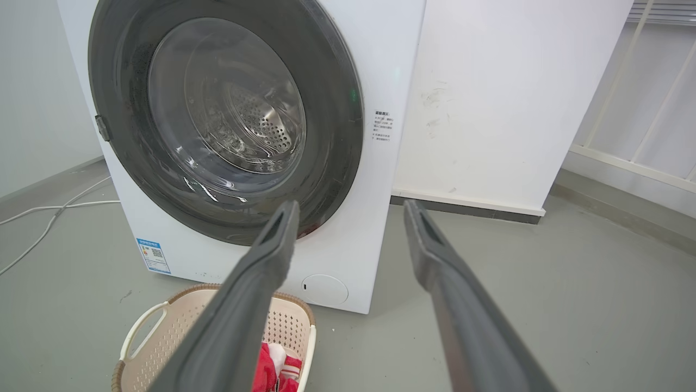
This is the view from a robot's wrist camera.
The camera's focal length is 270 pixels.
- Looking at this photo, would you say the point at x=640, y=250 is nearer to the camera than the point at x=300, y=62? Answer yes or no.
- No.
- What depth would a depth sensor at the camera report for the point at x=552, y=345? I need it in centimeters. Tell me briefly.
- Around 65.8 centimetres.
- Can you tell how far the point at x=45, y=95 is from the camera? I need it in centimeters. Tell me briefly.
- That's 97.9 centimetres.
- 100 centimetres: is the point at x=174, y=48 farther than that from the camera? Answer yes or no.
- No.
- Depth reading at the point at x=175, y=55? I need it in centimeters. Tell me briefly.
- Depth: 45.9 centimetres.
- How far does the point at x=520, y=151 lie from the point of view of this shot? I need it in centimeters. Tell me briefly.
- Depth: 98.9 centimetres.
- how far is it the point at x=175, y=55 to the point at x=552, y=345
I need it in centimeters. Tell me briefly.
- Roughly 105.0 centimetres.
